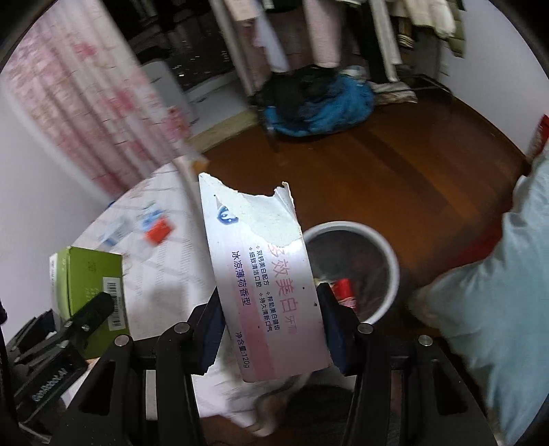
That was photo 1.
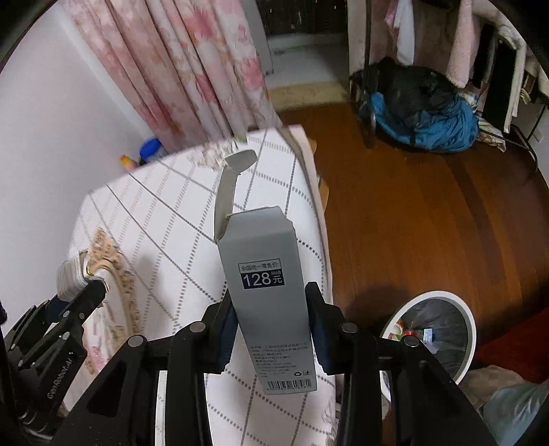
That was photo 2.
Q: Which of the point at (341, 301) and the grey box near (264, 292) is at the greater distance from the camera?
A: The point at (341, 301)
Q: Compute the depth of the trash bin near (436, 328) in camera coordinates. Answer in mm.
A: 377 millimetres
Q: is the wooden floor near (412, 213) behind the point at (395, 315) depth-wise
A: Yes
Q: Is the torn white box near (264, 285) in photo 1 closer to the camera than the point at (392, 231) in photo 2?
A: Yes
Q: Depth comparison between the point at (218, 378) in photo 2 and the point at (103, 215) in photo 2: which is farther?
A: The point at (103, 215) in photo 2
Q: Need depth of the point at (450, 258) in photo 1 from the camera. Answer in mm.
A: 567 millimetres
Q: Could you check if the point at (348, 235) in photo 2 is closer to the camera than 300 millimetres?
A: No
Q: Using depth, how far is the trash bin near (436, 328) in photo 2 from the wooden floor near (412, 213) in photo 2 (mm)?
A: 427 millimetres
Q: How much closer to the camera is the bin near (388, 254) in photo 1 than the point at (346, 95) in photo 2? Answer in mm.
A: 589 millimetres
